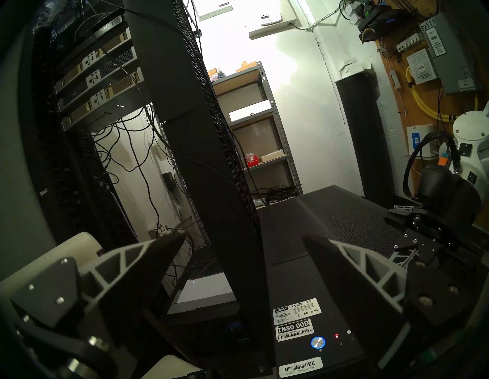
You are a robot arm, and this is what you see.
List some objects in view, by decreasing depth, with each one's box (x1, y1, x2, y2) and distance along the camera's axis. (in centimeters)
- black power adapter: [162, 172, 176, 192]; 178.6 cm
- red plastic container: [246, 153, 259, 168]; 152.4 cm
- white flat box: [194, 0, 233, 21]; 147.1 cm
- white flat box: [229, 100, 272, 122]; 146.6 cm
- white flat box: [260, 150, 285, 163]; 146.1 cm
- metal shelving unit: [213, 62, 303, 195]; 143.5 cm
- white flat box: [243, 0, 297, 40]; 143.0 cm
- white flat box: [168, 273, 236, 314]; 89.5 cm
- black server rack: [19, 0, 274, 367]; 44.8 cm

